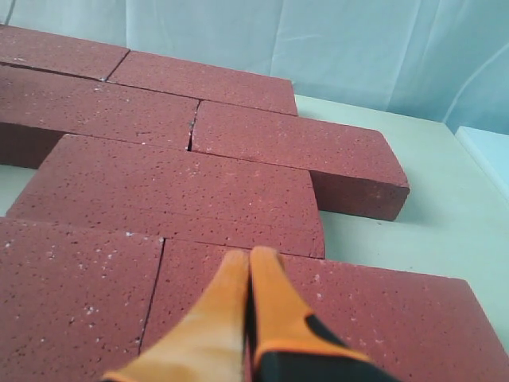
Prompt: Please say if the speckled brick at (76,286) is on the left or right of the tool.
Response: left

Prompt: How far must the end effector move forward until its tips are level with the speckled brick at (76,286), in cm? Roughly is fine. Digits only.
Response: 10

